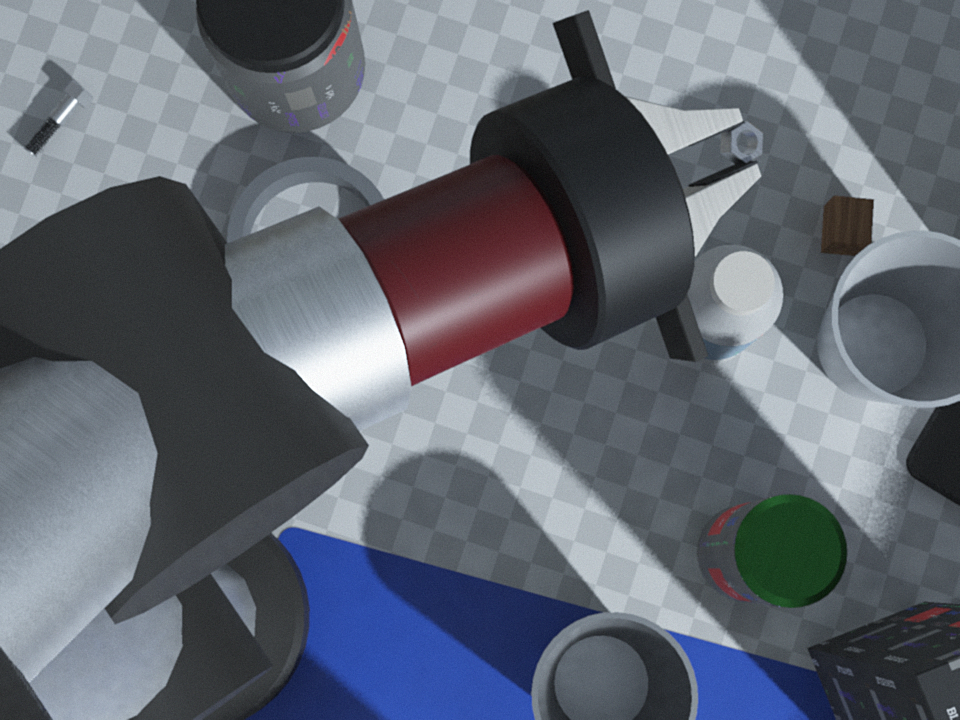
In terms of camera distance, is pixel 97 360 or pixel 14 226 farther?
pixel 14 226

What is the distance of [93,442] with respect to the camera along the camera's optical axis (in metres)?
0.395

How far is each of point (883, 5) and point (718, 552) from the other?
1.140 ft

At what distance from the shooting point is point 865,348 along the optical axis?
0.849 metres

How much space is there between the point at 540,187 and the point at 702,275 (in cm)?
30.7

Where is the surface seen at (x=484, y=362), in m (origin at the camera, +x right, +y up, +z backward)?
(0.003, -0.001, -0.853)

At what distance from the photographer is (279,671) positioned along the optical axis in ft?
2.607

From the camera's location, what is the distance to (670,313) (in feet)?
1.688

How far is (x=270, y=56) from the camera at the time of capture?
758 mm

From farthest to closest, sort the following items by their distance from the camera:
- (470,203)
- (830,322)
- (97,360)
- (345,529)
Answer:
1. (345,529)
2. (830,322)
3. (470,203)
4. (97,360)

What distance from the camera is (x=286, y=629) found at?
798 millimetres

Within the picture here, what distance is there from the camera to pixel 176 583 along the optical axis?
1.484ft

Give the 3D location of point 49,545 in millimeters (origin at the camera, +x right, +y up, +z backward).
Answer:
(-107, -46, -376)

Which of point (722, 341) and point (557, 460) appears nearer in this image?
point (722, 341)

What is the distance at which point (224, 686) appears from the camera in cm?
60.6

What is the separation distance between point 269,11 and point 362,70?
0.345 feet

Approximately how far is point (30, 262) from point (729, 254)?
0.434 m
